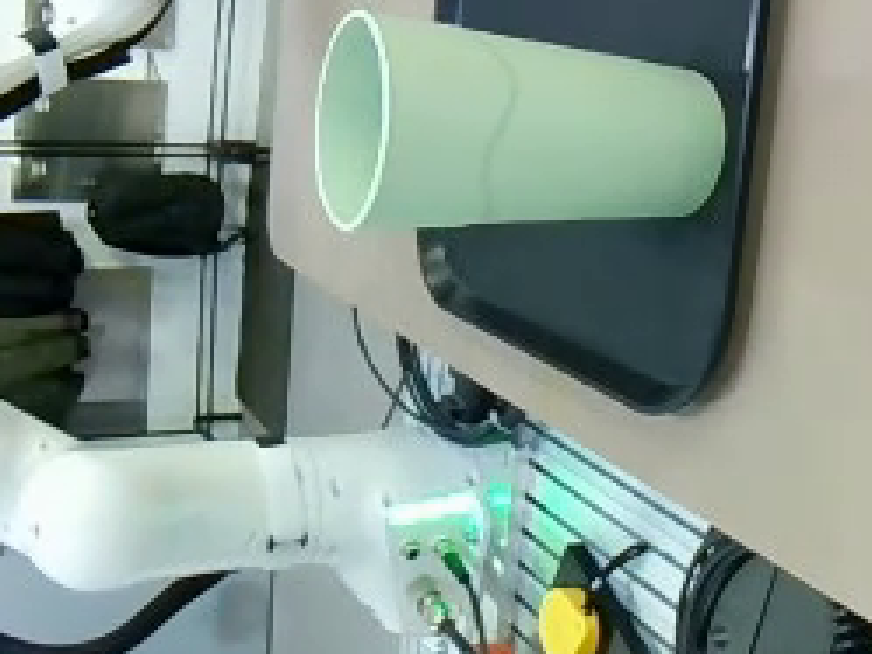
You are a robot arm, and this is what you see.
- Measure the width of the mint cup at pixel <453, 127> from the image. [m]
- about 0.073 m
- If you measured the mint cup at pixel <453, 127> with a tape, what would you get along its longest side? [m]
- about 0.173 m
